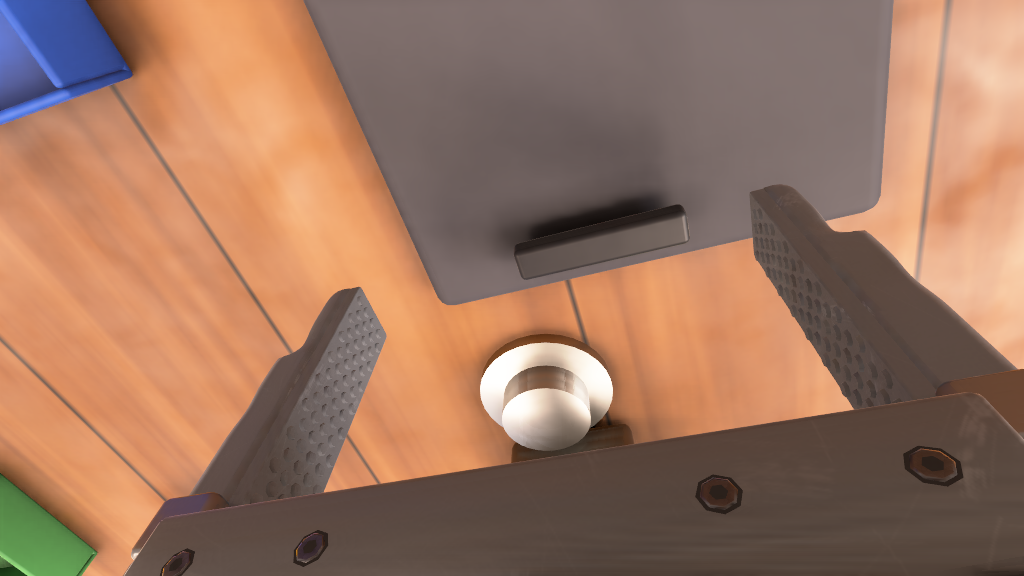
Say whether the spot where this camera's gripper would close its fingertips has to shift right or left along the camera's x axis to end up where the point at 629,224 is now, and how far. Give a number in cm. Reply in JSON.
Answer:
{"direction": "right", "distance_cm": 2.7}

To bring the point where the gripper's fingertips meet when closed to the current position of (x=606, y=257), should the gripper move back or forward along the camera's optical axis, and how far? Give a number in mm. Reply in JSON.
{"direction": "forward", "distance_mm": 22}

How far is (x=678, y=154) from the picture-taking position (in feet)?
0.560

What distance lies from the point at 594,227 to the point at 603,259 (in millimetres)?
11

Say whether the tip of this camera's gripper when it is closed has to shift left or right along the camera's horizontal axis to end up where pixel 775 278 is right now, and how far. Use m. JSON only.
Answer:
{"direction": "right", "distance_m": 0.053}

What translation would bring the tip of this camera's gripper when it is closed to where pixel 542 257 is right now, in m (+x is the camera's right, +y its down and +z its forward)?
(-0.001, -0.005, 0.024)

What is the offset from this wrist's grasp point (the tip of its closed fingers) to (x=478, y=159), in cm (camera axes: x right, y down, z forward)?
(-2.2, -3.7, 2.1)

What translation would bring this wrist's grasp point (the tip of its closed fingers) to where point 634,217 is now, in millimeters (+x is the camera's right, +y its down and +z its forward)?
(29, -18, 19)

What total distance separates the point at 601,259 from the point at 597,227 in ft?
0.035

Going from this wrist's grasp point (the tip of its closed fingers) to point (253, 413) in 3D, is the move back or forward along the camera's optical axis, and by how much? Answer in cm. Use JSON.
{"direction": "back", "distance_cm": 3.4}

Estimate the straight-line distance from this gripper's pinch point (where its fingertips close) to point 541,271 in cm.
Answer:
2.7

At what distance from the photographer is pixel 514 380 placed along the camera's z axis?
0.232 meters

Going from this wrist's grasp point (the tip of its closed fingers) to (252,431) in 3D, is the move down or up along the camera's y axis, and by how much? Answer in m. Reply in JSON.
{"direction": "down", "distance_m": 0.035}

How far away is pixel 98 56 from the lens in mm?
167

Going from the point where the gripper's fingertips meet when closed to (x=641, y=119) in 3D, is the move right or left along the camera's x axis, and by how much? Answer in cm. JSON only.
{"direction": "right", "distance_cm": 2.9}

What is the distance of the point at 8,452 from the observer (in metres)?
0.295

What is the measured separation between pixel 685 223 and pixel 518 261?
5.5 centimetres

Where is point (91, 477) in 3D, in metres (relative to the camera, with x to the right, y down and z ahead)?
(-0.238, 0.107, 0.303)

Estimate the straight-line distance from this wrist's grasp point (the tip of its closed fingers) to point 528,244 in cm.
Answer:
2.8

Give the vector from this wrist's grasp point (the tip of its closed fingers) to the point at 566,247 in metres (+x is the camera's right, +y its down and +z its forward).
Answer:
(0.007, -0.008, 0.021)
